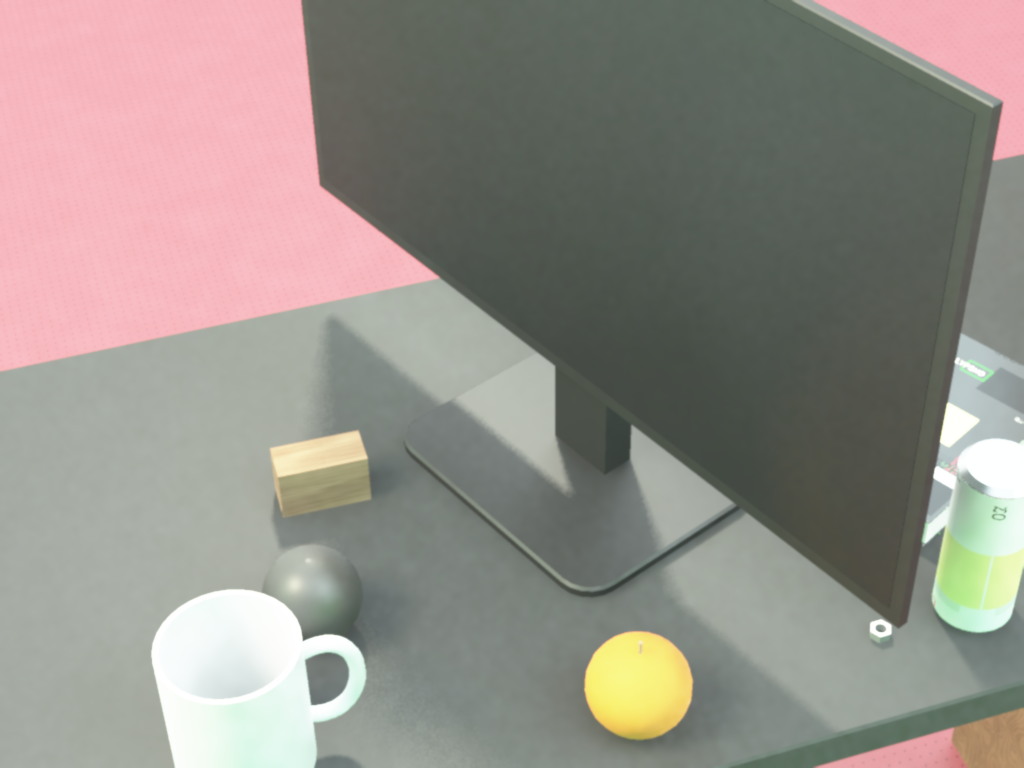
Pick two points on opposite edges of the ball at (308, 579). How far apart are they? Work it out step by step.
Real size ≈ 6.4 cm
Endpoints: (286, 552), (348, 628)
Size in pixels = √((348 − 286)² + (628 − 552)²) = 98 px
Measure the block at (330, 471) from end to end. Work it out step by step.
Real size ≈ 6.6 cm
Endpoints: (275, 483), (367, 464)
Size in pixels = √((367 − 275)² + (483 − 464)²) = 94 px
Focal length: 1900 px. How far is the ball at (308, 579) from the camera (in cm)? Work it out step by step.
Distance from the camera = focal length × real size / size in pixels = 1900 × 6.4 / 98 = 124.1 cm
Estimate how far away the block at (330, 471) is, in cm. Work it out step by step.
Distance from the camera = focal length × real size / size in pixels = 1900 × 6.6 / 94 = 133.4 cm
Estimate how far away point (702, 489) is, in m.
1.356
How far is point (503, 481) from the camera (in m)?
1.365
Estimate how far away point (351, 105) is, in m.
1.402
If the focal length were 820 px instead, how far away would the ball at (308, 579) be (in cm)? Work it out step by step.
Distance from the camera = focal length × real size / size in pixels = 820 × 6.4 / 98 = 53.6 cm
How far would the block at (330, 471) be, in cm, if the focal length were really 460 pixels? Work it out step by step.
Distance from the camera = focal length × real size / size in pixels = 460 × 6.6 / 94 = 32.3 cm
